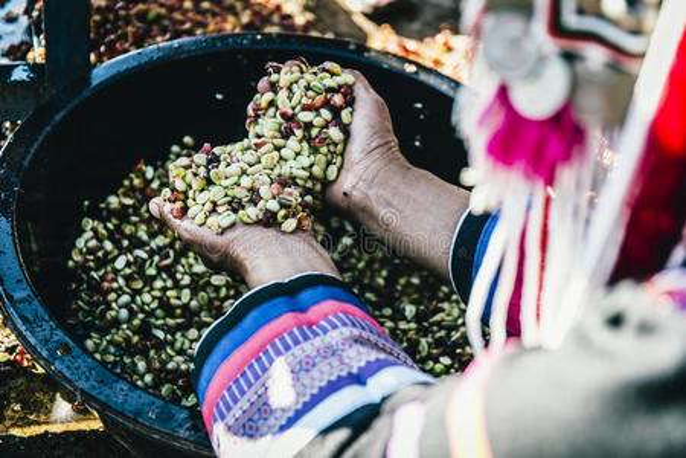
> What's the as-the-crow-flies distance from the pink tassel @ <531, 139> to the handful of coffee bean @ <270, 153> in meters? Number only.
0.501
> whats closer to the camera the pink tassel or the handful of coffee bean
pink tassel
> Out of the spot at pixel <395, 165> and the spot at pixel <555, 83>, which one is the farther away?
spot at pixel <395, 165>
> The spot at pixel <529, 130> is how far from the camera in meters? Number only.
0.838
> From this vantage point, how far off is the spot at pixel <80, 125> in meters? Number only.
1.369
